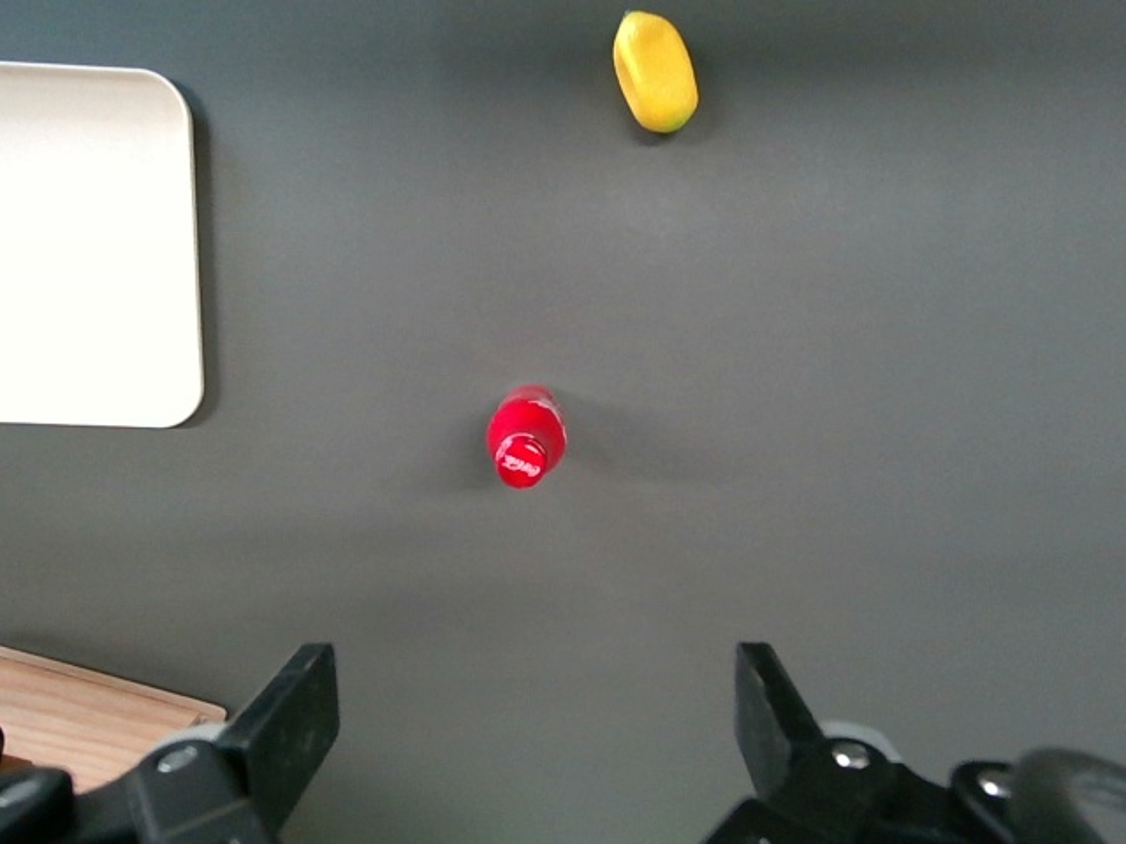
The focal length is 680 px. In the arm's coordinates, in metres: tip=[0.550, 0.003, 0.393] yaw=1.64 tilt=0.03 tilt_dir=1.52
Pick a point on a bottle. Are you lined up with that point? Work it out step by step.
Bottle: pixel (525, 438)
Where the gripper would land: (542, 461)
Gap right in the image ≈ -0.010 m
Gap up in the image ≈ 0.012 m
Image right, in the arm's axes = (cos(yaw), sin(yaw)) = (cos(1.64), sin(1.64)) = (-0.069, 0.998)
Image up, in the arm's axes = (-sin(yaw), cos(yaw)) = (-0.998, -0.069)
Move = gap right × image right + gap up × image up = -0.010 × (-0.069, 0.998) + 0.012 × (-0.998, -0.069) = (-0.011, -0.011) m
New position = tip + move = (0.550, 0.003) + (-0.011, -0.011) = (0.539, -0.008) m
Distance to move = √((-0.011)² + (-0.011)²) = 0.016 m
Lined up (within 0.02 m)? 0.016 < 0.02, so yes
